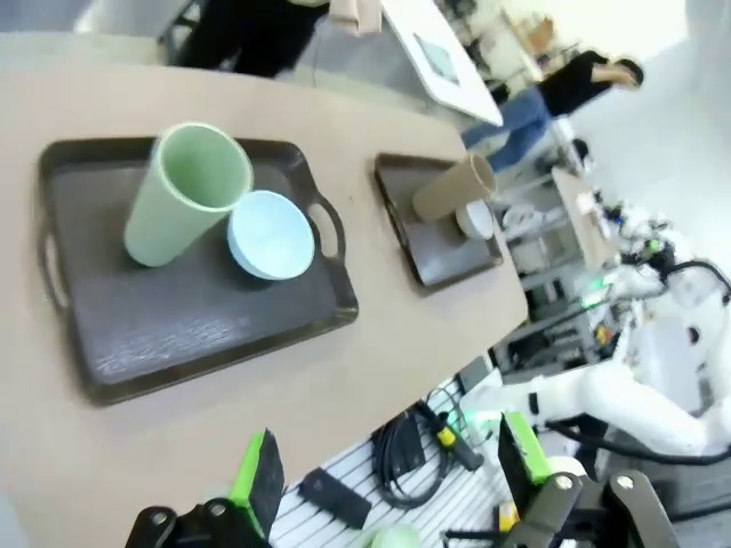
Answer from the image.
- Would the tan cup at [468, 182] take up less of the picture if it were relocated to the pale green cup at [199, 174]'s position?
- no
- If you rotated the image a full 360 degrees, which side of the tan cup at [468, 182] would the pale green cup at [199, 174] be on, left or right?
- left
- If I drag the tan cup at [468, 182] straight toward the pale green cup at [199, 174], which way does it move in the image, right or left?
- left
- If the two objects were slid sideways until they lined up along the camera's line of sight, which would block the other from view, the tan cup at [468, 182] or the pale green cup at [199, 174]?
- the pale green cup
